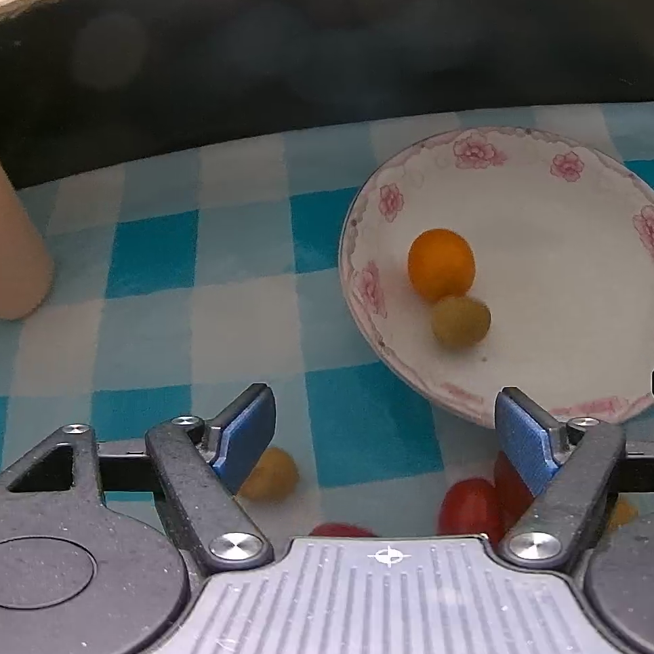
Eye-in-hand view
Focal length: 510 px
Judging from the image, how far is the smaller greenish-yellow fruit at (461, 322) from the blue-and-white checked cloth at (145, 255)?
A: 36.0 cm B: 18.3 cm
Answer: B
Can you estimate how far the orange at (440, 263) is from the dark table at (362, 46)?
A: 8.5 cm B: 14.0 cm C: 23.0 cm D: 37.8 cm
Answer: B
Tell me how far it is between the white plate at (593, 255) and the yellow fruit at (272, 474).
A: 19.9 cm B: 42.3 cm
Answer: A
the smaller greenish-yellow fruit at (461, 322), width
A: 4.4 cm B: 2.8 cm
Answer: B
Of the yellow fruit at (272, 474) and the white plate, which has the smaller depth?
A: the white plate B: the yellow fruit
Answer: B
